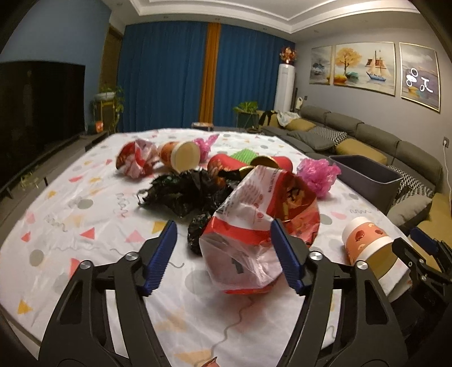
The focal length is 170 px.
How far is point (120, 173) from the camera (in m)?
0.336
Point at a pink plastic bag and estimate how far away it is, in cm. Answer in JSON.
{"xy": [137, 158], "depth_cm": 31.3}
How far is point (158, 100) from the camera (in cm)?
290.9
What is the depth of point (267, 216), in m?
0.162
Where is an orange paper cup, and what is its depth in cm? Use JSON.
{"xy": [179, 155], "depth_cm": 33.2}
